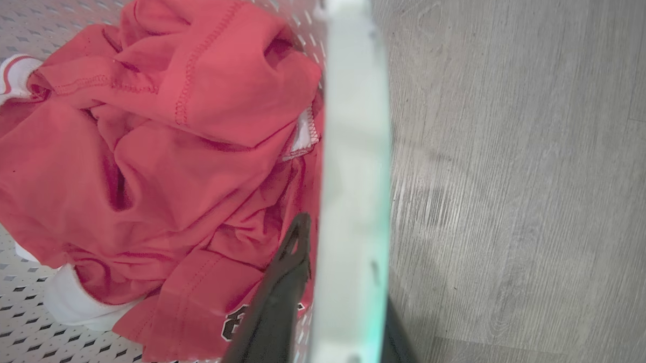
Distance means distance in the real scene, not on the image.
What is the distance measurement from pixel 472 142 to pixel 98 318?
0.38m

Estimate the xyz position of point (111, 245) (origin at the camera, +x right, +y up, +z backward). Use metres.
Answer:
(-0.115, -0.035, -0.140)

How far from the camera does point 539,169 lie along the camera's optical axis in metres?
0.32

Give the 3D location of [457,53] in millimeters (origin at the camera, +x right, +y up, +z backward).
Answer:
(161, 154, -315)

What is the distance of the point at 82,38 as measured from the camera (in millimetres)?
141

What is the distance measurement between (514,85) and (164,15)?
36.2 cm

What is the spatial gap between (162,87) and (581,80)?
43.4 cm

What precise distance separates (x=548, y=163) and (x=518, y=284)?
15.7cm

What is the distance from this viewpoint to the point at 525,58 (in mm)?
310

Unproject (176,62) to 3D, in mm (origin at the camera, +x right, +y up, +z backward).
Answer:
(-61, 49, -106)

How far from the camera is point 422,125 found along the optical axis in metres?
0.33

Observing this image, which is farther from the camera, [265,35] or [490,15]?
[490,15]

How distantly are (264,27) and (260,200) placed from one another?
8.7cm

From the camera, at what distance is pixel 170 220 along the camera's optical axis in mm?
141

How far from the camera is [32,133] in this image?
14.0cm

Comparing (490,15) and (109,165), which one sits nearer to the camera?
(109,165)

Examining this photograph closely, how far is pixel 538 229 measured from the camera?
1.084ft

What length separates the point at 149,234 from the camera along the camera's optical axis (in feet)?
0.48

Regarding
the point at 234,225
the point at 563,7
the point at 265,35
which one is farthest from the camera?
the point at 563,7

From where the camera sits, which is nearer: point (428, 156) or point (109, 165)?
point (109, 165)

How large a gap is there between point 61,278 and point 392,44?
1.215 ft

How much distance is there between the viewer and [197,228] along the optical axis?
0.483 feet

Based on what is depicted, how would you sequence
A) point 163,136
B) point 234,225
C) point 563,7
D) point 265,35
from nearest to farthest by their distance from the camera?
1. point 265,35
2. point 163,136
3. point 234,225
4. point 563,7
